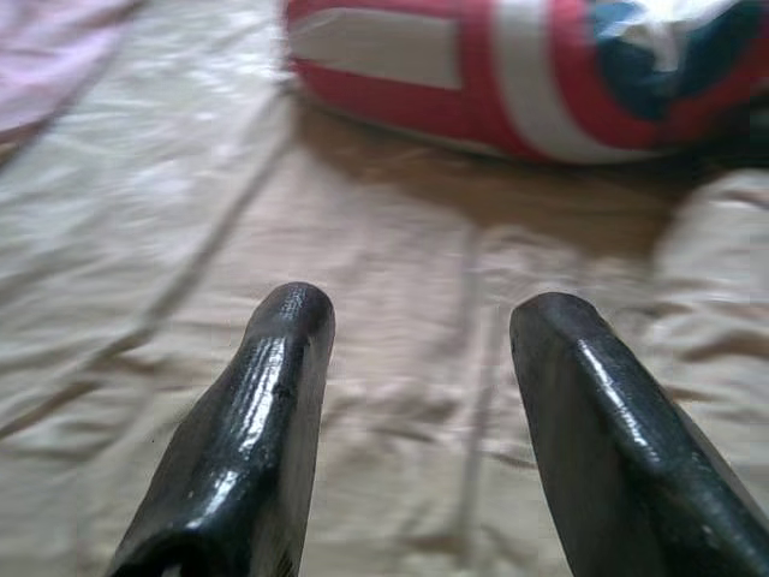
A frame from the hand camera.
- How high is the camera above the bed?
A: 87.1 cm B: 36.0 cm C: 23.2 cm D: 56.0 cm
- B: 36.0 cm
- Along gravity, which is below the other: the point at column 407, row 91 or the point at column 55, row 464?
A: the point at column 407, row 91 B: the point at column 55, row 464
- B: the point at column 55, row 464
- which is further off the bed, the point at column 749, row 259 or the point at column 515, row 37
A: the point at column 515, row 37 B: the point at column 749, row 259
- A: the point at column 515, row 37
